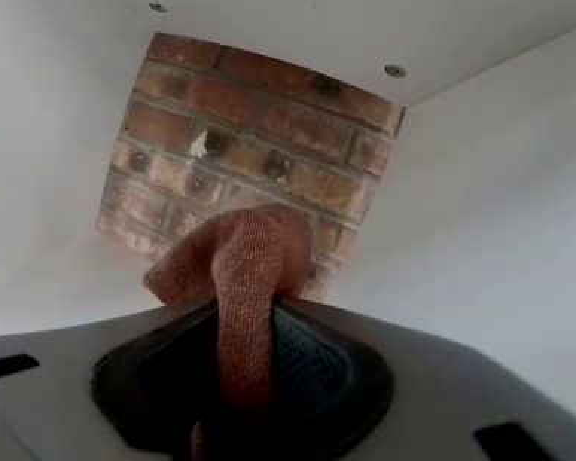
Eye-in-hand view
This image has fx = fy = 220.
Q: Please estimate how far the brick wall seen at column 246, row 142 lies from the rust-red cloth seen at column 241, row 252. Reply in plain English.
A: The brick wall seen at column 246, row 142 and the rust-red cloth seen at column 241, row 252 sit about 196 millimetres from each other.
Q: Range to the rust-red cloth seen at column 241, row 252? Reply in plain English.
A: From the look of it, the rust-red cloth seen at column 241, row 252 is 106 millimetres from the camera.
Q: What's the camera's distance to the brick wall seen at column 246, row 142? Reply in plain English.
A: The distance from the camera to the brick wall seen at column 246, row 142 comes out to 259 millimetres.
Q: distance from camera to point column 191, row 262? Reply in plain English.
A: The range from the camera to point column 191, row 262 is 110 millimetres.
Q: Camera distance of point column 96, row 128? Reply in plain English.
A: The range from the camera to point column 96, row 128 is 144 millimetres.
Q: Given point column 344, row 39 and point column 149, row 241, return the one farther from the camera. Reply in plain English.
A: Comparing point column 344, row 39 with point column 149, row 241, the object at greater depth is point column 149, row 241.
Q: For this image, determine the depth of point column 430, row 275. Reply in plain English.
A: The distance from the camera to point column 430, row 275 comes out to 105 millimetres.
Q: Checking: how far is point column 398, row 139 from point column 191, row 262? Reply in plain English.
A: The straight-line distance between point column 398, row 139 and point column 191, row 262 is 185 millimetres.
